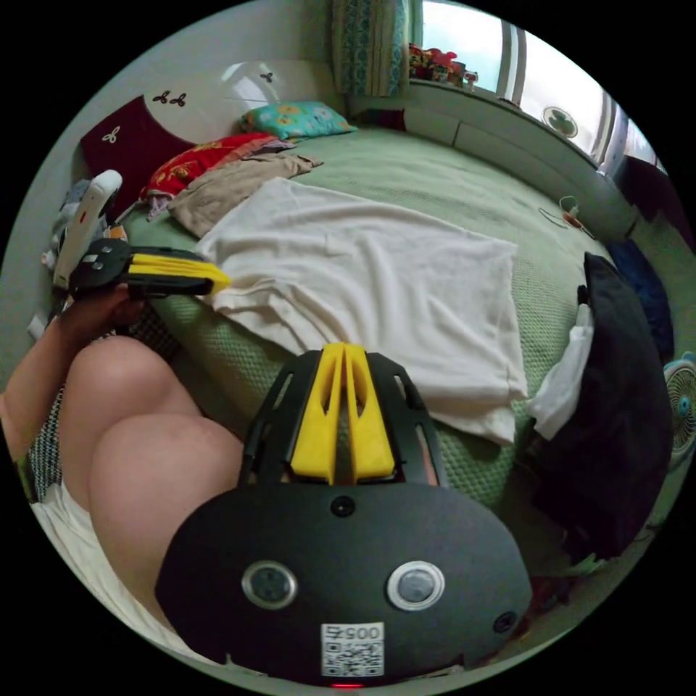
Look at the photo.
What is the distance between the spot at (275, 288) and the spot at (493, 193), measured point to point? Report lengths in centimeters. -> 83.2
What is the distance between the spot at (453, 287) and the spot at (526, 364), measured point to point? Report lengths in centimeters. -> 15.1
What is the distance between the spot at (460, 396) and the spot at (458, 347), measured point to point? Report lengths in centimeters. -> 6.7
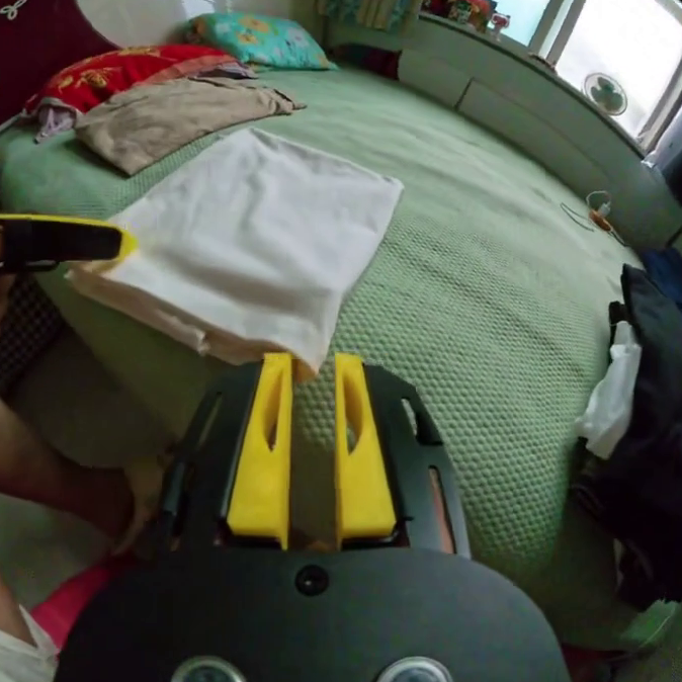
What is the distance between the spot at (333, 201) and the spot at (417, 344), measured point to point? Report lengths in centimeters. -> 21.5
What is the distance between the spot at (299, 259) and the spot at (217, 255), measured point to point? Report lengths in centimeters. -> 7.9
What is the distance between the spot at (263, 237) and the spot at (203, 169), measured point to point? Report lengths in centimeters. -> 16.3
